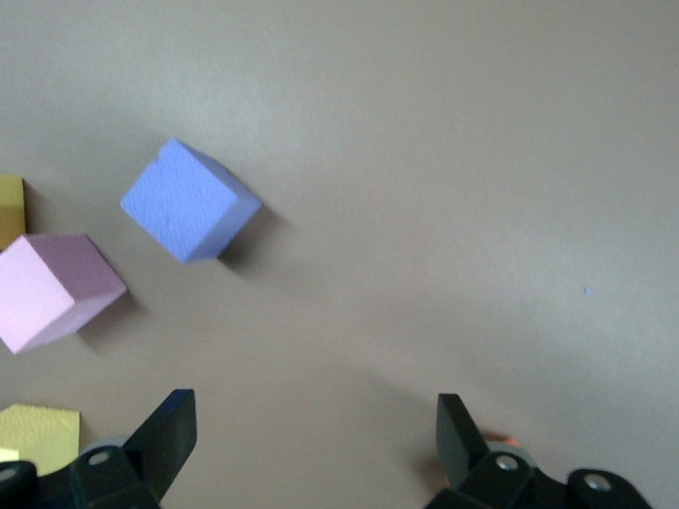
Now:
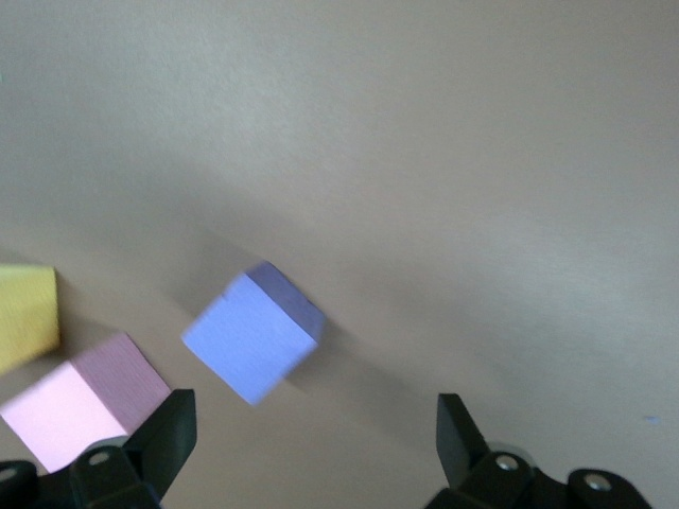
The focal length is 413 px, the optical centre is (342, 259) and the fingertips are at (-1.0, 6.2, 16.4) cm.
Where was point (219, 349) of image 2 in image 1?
[152, 210]
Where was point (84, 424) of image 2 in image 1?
[39, 298]
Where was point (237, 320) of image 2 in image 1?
[168, 181]
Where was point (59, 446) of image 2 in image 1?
[16, 320]
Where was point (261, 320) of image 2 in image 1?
[188, 179]
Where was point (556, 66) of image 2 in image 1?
out of view
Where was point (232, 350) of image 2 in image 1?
[164, 210]
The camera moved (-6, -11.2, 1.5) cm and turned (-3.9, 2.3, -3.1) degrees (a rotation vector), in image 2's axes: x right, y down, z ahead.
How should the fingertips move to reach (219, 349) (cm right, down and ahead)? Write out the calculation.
Same point in image 1: (152, 210)
Lens distortion: small
Without the rotation = (152, 210) rotated by (3.9, -2.3, 3.1) degrees = (133, 169)
Parallax in y = 169 - 349 = -180 px
Pixels from centre = 169 - 259 = -90 px
Depth = (focal length · move down - pixels from centre · move ahead) / parallax = (413 · (-11.2) - (-90) · 1.5) / (-180) = (-4625.6 - (-135)) / (-180) = -4490.6 / (-180) = 24.9 cm
Right of the camera = (x - centre x) · depth / focal length = (219 - 342) · 24.9 / 413 = -7.4 cm
Down from the camera = (y - centre y) · depth / focal length = (349 - 259) · 24.9 / 413 = 5.4 cm
Offset = (right, down, depth) - fingertips = (-7.4, 5.4, 24.9) - (-1.0, 6.2, 16.4) = (-6.4, -0.8, 8.5) cm
Would the fingertips close on that exact spot? no
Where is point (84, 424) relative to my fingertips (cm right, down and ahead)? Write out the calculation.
Same point in image 1: (39, 298)
Lens distortion: small
Without the rotation = (39, 298) rotated by (3.9, -2.3, 3.1) degrees = (13, 253)
Parallax in y = 253 - 424 = -171 px
Pixels from centre = 253 - 259 = -6 px
Depth = (focal length · move down - pixels from centre · move ahead) / parallax = (413 · (-11.2) - (-6) · 1.5) / (-171) = (-4625.6 - (-9)) / (-171) = -4616.6 / (-171) = 27.0 cm
Right of the camera ≈ -17.1 cm
Down from the camera ≈ 11.0 cm
Offset = (right, down, depth) - fingertips = (-17.1, 11.0, 27.0) - (-1.0, 6.2, 16.4) = (-16.1, 4.8, 10.6) cm
Would the fingertips close on that exact spot? no
